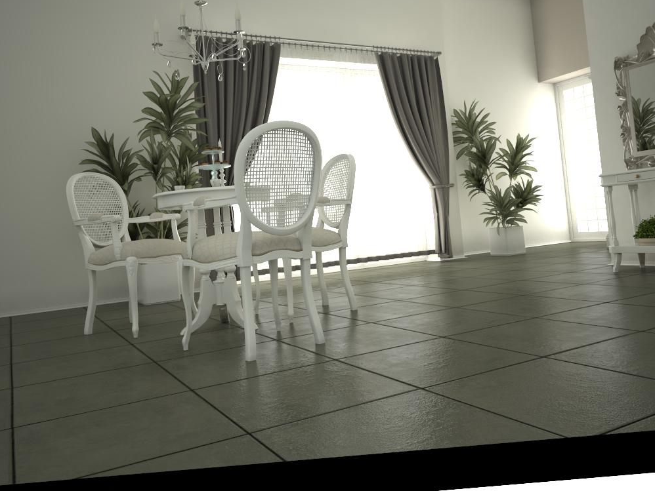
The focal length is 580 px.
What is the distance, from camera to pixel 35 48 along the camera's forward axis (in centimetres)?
519

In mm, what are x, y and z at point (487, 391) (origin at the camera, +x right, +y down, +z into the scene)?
(508, 463, 1901)

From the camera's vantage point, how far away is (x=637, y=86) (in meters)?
4.83

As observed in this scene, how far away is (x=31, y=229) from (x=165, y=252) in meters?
2.26

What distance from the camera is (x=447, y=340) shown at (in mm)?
2700

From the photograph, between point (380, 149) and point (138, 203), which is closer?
point (138, 203)

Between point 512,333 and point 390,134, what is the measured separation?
4608 mm

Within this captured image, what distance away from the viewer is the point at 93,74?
17.8 ft

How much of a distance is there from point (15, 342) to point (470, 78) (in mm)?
6702

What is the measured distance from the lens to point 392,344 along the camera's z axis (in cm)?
271

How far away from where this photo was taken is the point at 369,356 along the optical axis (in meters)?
2.51

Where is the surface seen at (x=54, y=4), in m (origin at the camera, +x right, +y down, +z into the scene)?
(-2.57, -2.27, 5.26)

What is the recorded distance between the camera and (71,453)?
166 cm

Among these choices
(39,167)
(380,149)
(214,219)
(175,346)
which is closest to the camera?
(175,346)

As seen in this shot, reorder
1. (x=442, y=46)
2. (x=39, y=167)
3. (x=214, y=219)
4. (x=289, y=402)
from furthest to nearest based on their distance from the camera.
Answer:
(x=442, y=46) → (x=39, y=167) → (x=214, y=219) → (x=289, y=402)

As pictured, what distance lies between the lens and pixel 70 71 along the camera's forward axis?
533 cm

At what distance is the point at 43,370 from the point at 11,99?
3.36 m

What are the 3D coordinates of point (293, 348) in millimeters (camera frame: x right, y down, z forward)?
(-160, 484, 2804)

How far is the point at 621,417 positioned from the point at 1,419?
6.38ft

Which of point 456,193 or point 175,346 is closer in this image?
point 175,346

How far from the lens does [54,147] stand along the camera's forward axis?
5278 mm

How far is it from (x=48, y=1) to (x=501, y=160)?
5.62 meters

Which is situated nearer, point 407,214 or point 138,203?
point 138,203
